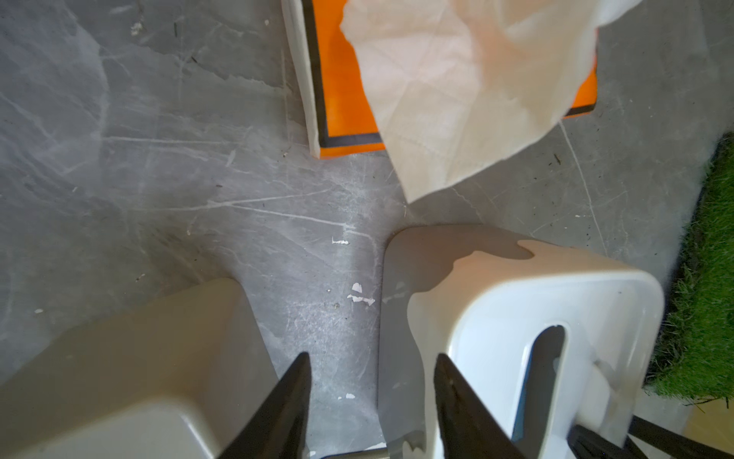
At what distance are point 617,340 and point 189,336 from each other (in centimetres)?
23.4

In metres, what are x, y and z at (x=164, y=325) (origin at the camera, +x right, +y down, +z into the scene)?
(-0.110, 0.051, 0.137)

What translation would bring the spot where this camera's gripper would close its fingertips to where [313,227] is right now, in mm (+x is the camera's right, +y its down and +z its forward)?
(-41, -48, 92)

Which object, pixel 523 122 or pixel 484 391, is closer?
pixel 523 122

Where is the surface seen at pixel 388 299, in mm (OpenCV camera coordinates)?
(15, 55, 197)

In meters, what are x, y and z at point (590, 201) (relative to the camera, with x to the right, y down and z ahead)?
(0.224, -0.021, 0.258)

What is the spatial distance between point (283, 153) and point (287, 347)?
0.454 feet

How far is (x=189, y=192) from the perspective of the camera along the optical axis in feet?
0.530

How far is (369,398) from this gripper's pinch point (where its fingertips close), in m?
0.167

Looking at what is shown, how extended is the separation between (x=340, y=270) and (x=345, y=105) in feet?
0.411

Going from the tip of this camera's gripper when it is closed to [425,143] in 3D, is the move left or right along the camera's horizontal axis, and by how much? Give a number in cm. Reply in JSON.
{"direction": "right", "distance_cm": 1.7}

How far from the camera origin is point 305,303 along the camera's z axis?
197 mm

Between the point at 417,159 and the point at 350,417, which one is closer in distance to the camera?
the point at 417,159

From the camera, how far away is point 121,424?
3.52 inches

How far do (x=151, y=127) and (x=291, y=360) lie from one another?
0.578ft

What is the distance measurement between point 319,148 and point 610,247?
33.9 centimetres

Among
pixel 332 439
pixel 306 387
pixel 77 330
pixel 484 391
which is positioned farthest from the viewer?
pixel 332 439

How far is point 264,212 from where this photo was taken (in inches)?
6.93

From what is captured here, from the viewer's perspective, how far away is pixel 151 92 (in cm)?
14.7

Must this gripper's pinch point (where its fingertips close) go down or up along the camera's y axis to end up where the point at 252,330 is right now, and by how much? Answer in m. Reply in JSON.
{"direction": "down", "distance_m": 0.019}

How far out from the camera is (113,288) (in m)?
0.160

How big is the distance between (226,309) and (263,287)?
3.5cm

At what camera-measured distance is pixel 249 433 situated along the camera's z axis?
0.061m

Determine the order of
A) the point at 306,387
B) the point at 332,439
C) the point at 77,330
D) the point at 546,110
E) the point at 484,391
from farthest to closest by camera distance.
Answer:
1. the point at 332,439
2. the point at 77,330
3. the point at 484,391
4. the point at 306,387
5. the point at 546,110

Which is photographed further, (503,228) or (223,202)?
(503,228)

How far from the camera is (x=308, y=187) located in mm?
181

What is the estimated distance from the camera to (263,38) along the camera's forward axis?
0.156 meters
